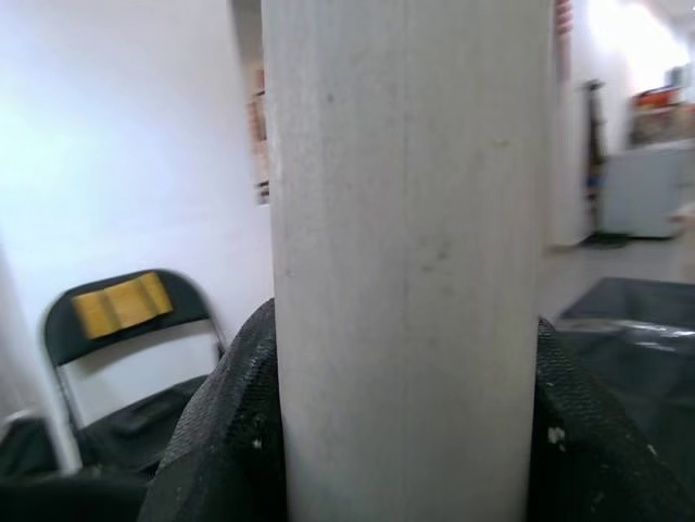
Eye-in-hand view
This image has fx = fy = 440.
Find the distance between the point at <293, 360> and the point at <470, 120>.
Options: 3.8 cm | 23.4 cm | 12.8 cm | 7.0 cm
3.8 cm
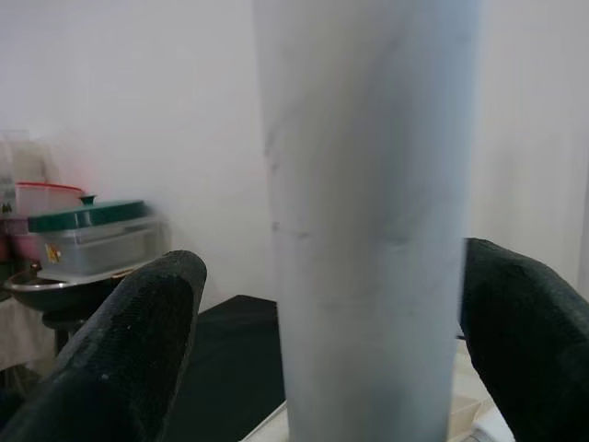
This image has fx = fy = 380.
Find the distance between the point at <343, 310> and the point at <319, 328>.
0.6 cm
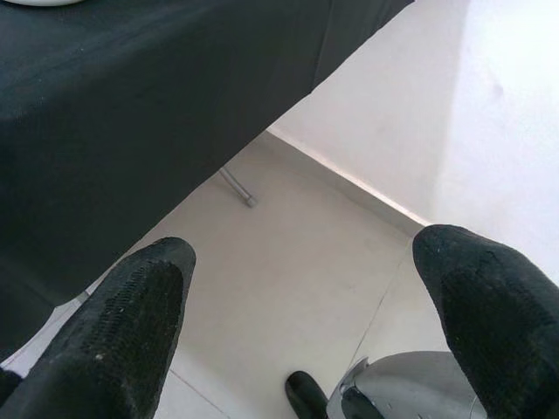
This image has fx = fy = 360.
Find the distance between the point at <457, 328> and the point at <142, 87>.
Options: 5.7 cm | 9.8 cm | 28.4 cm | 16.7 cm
16.7 cm
